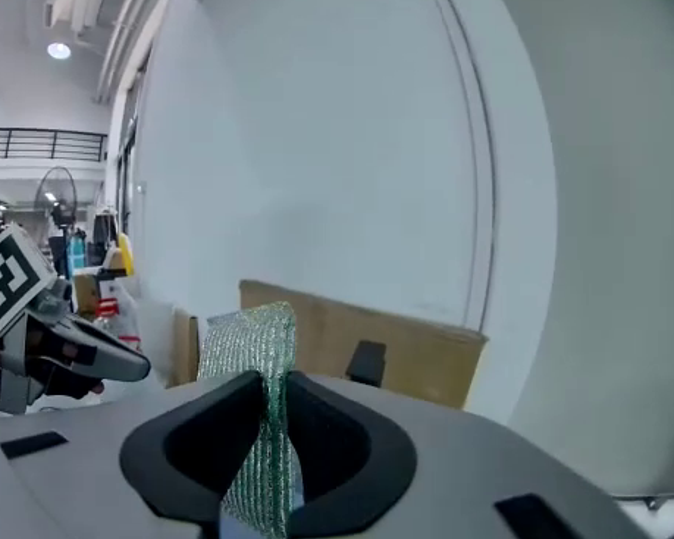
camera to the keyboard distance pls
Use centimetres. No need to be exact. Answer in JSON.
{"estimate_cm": null}
When you look at this photo, can you tell me which of the two, the surface at x=172, y=191 or the surface at x=275, y=218, is positioned farther away from the camera that took it? Answer in JSON.
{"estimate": "surface at x=172, y=191"}
Distance from the surface at x=163, y=137 to the surface at x=157, y=231? Use centimetres. No need to be exact. Answer in JSON.
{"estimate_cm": 58}
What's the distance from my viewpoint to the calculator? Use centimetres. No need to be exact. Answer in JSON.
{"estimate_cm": null}
Is it the case that the surface at x=483, y=218 lies farther from the camera than the scrubber? Answer in JSON.
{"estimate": true}
